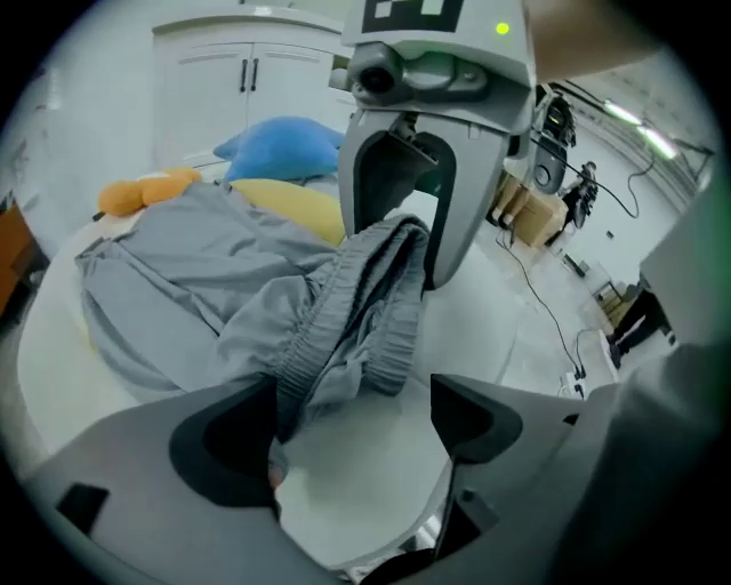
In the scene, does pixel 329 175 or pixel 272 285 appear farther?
pixel 329 175

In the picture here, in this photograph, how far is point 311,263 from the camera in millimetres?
138

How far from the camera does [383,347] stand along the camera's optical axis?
99mm

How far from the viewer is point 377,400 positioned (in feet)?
0.338

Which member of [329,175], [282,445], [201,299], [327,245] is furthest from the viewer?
[329,175]

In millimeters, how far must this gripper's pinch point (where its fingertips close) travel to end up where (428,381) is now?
43

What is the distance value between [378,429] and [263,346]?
0.285ft

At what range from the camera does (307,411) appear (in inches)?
3.31

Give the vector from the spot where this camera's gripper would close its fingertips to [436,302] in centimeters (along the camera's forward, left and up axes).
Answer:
(4.5, -6.3, 4.6)

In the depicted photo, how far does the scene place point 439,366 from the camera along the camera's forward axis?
12.2 cm

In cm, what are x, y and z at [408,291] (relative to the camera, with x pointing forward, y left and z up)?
(11.0, -3.0, 0.2)

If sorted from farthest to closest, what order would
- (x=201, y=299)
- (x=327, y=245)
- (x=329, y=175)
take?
(x=329, y=175) → (x=327, y=245) → (x=201, y=299)

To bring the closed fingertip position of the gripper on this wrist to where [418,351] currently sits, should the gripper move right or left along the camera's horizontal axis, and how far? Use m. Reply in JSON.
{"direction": "right", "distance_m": 0.036}

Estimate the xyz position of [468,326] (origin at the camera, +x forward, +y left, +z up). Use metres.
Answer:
(0.147, -0.101, -0.030)

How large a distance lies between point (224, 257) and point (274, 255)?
47mm

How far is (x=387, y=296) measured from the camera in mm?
112

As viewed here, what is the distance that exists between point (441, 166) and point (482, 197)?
0.029 m

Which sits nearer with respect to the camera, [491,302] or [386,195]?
[386,195]

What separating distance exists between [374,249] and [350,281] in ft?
0.087

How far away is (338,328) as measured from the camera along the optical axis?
0.331 feet

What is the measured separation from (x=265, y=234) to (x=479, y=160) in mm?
170

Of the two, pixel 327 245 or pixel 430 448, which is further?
pixel 327 245

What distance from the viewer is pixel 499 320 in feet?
0.522

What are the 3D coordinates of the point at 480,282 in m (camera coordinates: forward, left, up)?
(0.184, -0.142, 0.014)

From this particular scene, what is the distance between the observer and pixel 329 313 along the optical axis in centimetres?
10.6

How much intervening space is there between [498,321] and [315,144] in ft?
1.469

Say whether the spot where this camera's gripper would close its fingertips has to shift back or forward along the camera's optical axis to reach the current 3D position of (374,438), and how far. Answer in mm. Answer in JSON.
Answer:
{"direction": "back", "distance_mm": 20}
